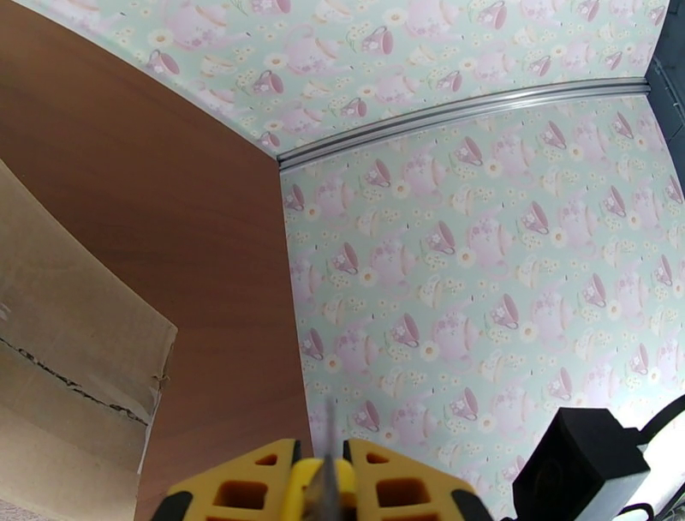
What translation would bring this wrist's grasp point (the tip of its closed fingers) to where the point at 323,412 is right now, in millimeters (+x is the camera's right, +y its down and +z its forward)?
(-5, 249, 626)

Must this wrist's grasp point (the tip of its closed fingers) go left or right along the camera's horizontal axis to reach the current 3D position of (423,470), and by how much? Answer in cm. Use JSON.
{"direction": "right", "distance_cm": 1.9}

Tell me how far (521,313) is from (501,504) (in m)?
0.401

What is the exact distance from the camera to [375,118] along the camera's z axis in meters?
0.705

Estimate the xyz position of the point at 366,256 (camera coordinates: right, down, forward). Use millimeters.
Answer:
(85, -27, 727)

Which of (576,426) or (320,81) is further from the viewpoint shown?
(320,81)

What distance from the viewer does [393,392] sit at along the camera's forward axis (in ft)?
2.198

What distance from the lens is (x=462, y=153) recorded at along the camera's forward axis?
675 millimetres

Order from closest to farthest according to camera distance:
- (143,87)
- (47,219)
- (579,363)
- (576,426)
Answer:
(576,426)
(47,219)
(143,87)
(579,363)

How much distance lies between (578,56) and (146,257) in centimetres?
83.3

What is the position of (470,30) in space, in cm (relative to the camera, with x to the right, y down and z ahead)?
(23.8, -39.0, 44.8)

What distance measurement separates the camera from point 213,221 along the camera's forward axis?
514mm

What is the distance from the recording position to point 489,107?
25.13 inches

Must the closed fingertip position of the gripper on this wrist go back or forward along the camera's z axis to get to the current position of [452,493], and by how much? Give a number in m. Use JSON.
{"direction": "back", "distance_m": 0.032}

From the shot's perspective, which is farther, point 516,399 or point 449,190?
point 449,190

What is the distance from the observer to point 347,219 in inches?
29.63

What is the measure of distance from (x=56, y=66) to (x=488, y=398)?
0.844m

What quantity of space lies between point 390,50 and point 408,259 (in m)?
0.393

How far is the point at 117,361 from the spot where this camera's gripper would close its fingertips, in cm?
12.5

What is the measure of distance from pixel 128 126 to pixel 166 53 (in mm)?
147

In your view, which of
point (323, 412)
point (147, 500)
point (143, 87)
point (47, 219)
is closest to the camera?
point (47, 219)

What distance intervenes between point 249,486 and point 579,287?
2.307 ft

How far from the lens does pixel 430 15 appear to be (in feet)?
1.376

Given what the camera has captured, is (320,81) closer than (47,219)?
No

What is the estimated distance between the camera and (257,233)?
2.034ft

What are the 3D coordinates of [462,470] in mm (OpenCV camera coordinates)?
(274, 395, 591)

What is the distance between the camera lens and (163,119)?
0.435 metres
